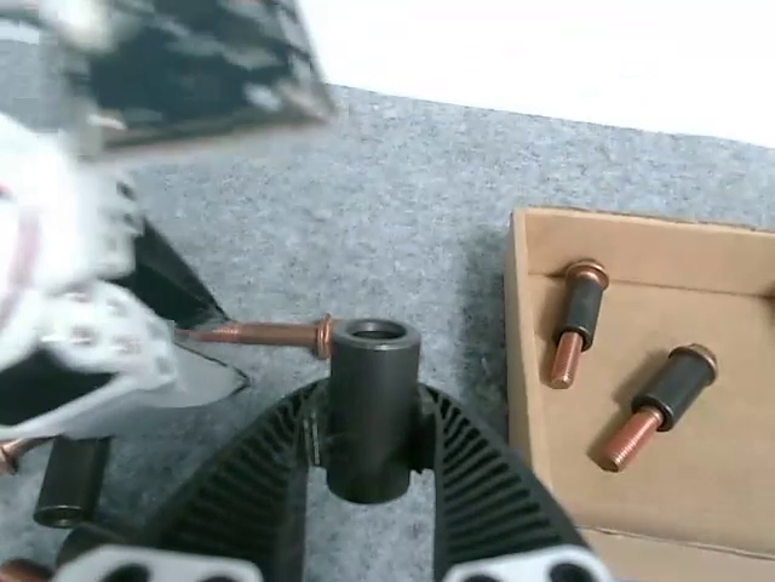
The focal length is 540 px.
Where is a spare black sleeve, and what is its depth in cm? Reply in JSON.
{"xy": [63, 488], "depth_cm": 18.4}
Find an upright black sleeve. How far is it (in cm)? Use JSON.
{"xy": [368, 363], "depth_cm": 10.9}
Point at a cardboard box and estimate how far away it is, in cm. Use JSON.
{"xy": [630, 243], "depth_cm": 26.7}
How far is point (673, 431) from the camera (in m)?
0.222
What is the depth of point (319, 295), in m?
0.269
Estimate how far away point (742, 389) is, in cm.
23.9
